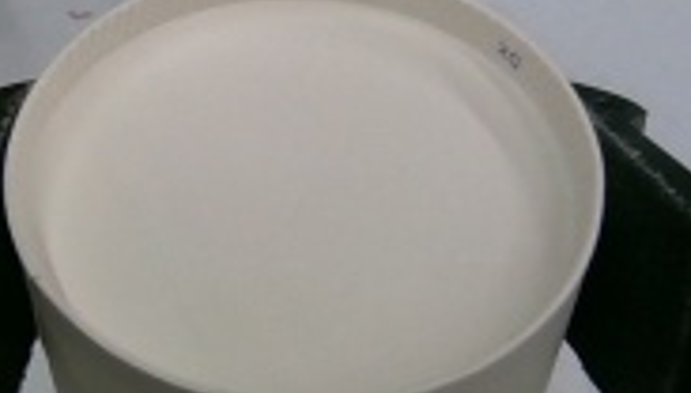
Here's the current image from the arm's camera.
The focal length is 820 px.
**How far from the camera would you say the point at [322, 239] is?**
3.2 inches.

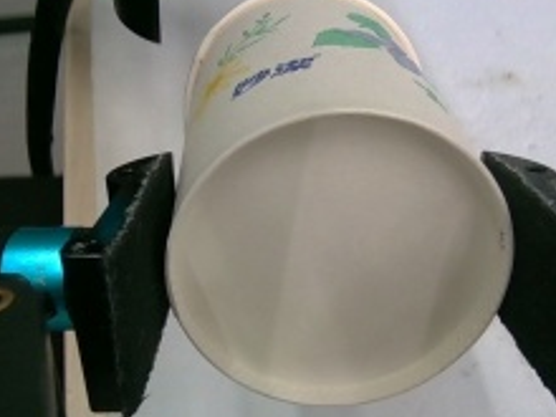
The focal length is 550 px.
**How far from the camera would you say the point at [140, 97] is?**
10.9 inches.

